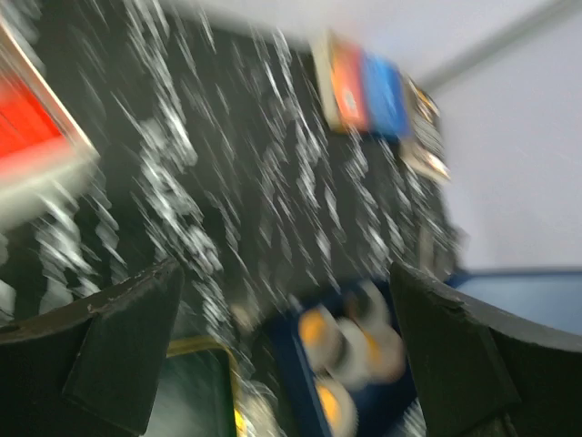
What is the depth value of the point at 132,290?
The camera is 103mm from the point at 132,290.

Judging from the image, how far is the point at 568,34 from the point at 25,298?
It's about 875mm.

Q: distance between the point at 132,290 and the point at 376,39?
Approximately 660mm.

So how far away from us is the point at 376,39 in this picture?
Looks like 630mm.

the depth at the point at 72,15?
It's 379mm away.

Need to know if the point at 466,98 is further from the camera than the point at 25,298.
yes

